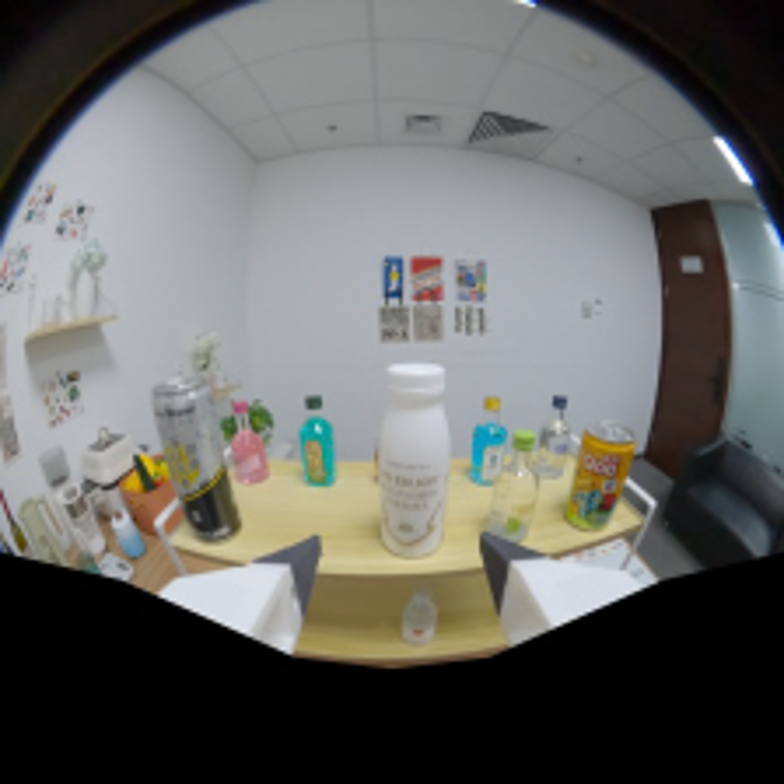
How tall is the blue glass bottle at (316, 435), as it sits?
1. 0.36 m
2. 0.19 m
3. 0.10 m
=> 3
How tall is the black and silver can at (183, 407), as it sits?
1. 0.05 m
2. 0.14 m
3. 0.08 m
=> 2
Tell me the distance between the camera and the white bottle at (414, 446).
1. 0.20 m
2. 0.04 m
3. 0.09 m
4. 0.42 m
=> 1
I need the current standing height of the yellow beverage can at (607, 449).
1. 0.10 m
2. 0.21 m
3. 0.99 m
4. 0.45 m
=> 1
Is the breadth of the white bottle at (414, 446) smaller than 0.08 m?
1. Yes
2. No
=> 1
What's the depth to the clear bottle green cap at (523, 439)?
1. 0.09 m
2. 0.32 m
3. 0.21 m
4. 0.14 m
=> 3
